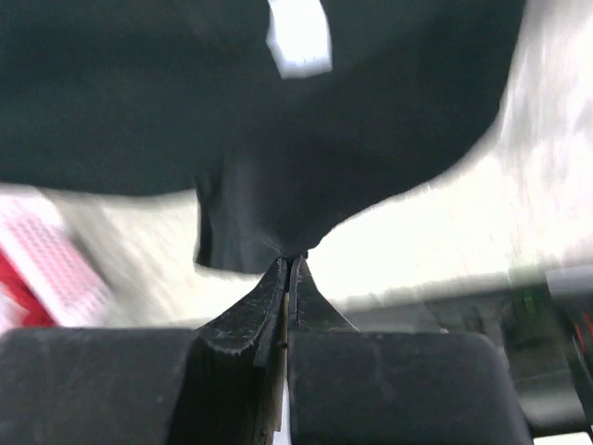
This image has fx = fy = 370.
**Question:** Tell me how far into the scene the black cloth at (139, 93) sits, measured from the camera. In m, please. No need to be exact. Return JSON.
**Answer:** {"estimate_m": 0.32}

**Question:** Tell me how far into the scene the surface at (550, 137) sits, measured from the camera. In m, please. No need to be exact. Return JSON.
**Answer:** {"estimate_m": 0.29}

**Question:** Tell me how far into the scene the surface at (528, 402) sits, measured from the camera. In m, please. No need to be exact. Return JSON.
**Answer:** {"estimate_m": 0.24}

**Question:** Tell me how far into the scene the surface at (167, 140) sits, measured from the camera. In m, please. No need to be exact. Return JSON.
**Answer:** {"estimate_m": 0.33}

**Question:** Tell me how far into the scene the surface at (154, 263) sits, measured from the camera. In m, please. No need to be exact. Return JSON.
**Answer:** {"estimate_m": 0.52}

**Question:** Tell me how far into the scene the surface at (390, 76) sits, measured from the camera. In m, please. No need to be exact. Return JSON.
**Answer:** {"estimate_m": 0.28}

